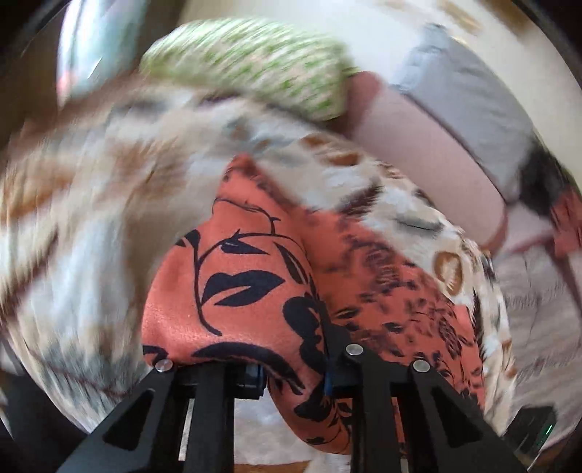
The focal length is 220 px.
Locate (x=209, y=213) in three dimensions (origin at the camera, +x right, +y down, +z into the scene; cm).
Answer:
(-8.6, -3.9, 22.5)

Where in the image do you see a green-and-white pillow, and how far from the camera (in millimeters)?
[251, 61], 347 millimeters

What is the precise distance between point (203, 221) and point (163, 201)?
0.160ft

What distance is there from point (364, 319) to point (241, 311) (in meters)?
0.164

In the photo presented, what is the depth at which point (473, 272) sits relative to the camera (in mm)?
433

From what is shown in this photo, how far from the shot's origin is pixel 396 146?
525mm

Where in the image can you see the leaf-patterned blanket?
[91, 226]

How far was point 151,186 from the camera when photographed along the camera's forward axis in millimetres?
202

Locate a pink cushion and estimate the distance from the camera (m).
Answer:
(429, 145), 0.504 m

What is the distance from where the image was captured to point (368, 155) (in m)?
0.516

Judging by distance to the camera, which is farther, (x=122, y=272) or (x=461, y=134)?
(x=461, y=134)

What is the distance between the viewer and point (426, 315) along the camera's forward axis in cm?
25.4

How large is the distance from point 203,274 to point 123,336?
0.115 metres

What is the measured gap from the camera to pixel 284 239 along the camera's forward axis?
11.5 centimetres

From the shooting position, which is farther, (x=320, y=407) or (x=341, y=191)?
(x=341, y=191)

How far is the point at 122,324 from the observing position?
128 millimetres

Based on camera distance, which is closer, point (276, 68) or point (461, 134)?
point (276, 68)

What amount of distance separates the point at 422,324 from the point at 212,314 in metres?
0.266

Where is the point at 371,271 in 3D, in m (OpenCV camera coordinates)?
(0.095, 0.025, 0.249)

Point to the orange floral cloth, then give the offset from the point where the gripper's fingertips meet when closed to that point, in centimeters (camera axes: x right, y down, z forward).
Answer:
[247,291], offset (-1.5, -2.0, -5.1)

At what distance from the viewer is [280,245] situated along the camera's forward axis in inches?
4.24
